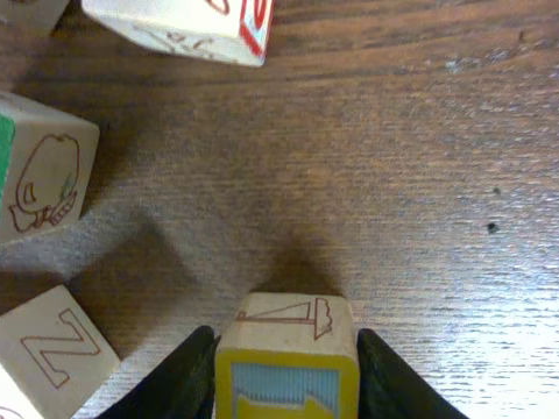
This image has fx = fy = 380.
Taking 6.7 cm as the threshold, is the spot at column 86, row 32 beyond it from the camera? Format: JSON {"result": true}
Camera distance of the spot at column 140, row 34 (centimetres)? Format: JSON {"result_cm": 8.3}
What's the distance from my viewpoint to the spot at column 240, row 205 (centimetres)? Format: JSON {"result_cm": 10.6}
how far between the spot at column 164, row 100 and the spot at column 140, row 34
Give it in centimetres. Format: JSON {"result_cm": 2.2}
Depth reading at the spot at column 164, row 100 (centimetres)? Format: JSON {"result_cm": 10.4}
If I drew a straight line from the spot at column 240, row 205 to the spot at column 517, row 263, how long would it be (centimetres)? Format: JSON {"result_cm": 7.6}
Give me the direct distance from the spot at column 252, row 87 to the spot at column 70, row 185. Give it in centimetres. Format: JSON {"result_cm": 5.6}
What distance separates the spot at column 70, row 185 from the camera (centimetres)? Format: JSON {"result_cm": 10.2}
